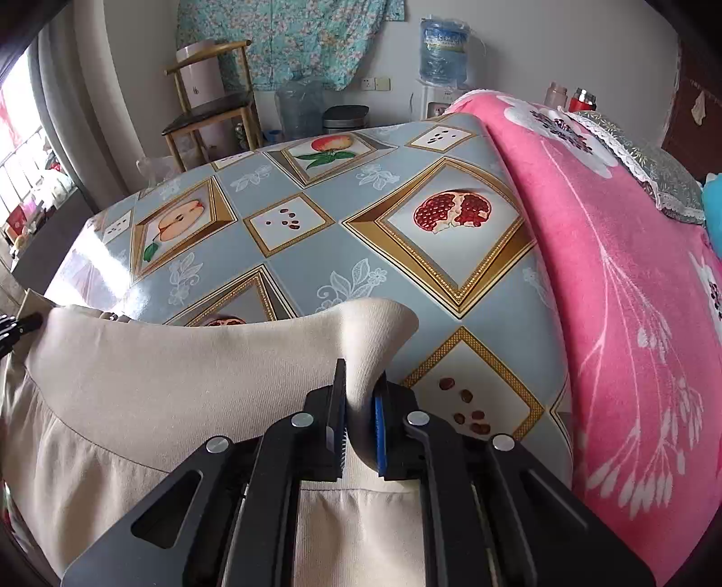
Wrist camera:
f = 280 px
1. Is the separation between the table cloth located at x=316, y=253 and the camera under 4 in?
no
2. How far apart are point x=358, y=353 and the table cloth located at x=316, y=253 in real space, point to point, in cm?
12.1 cm
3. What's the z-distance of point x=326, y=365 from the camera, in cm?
It's roughly 13.0 cm from the lens.
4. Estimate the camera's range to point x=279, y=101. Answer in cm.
I'd estimate 120.1 cm.
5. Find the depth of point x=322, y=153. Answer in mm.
About 316 mm from the camera.
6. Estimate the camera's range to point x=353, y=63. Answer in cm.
Around 112.2 cm.
